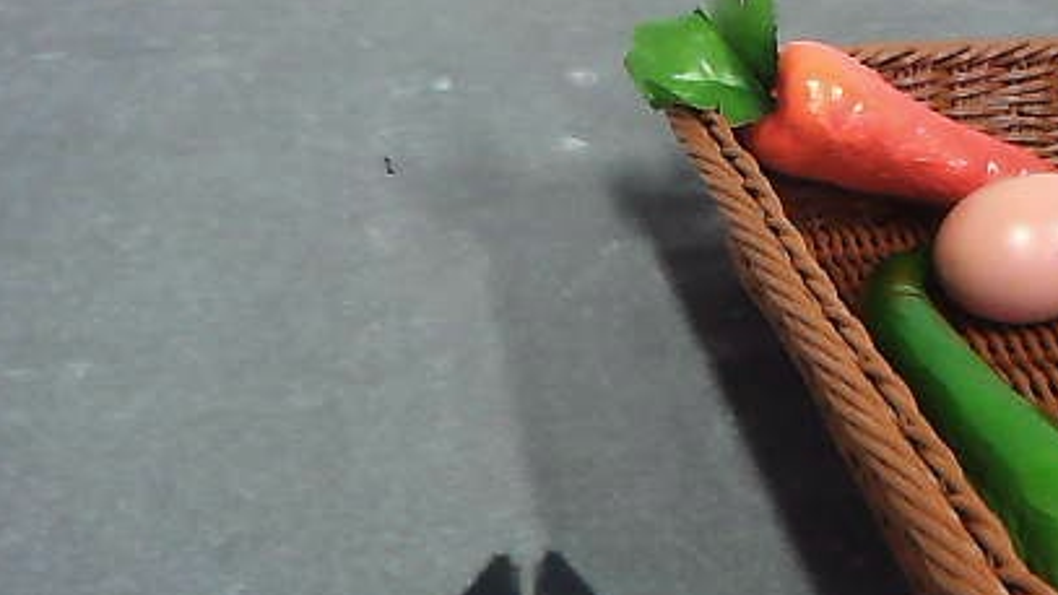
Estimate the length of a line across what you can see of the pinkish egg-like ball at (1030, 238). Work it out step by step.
True size ≈ 4.4 cm
Endpoints: (1030, 175), (1030, 320)
Size in pixels = 320 - 175 = 145 px
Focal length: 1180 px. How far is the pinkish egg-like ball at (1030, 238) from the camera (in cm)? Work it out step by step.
Distance = focal length × true size / size in pixels = 1180 × 4.4 / 145 = 35.8 cm
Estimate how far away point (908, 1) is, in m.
0.68
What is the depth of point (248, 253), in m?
0.43
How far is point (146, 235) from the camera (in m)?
0.44
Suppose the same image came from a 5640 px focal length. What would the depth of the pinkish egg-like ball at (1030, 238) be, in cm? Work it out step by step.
Distance = focal length × true size / size in pixels = 5640 × 4.4 / 145 = 171.1 cm
